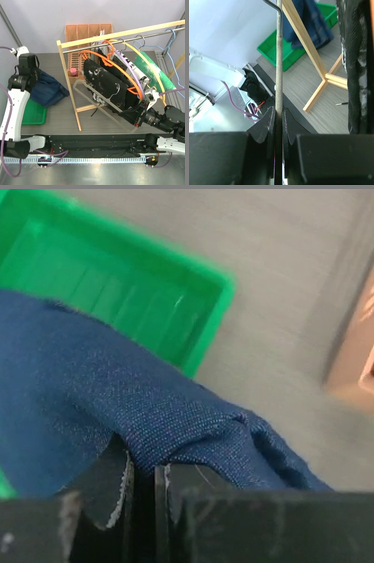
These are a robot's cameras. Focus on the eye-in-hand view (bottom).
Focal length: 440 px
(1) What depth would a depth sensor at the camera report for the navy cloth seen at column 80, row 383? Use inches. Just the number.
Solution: 5.1
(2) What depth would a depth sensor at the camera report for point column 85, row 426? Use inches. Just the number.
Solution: 5.1
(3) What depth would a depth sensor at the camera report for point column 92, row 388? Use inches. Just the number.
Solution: 4.9
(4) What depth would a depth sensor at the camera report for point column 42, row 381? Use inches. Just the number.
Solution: 5.4
